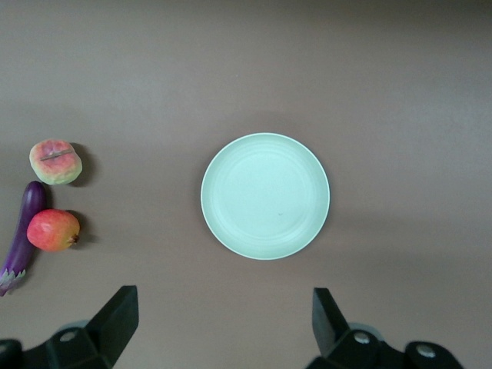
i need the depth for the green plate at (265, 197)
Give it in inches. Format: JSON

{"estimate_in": 21.5}

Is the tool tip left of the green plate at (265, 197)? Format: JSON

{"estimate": true}

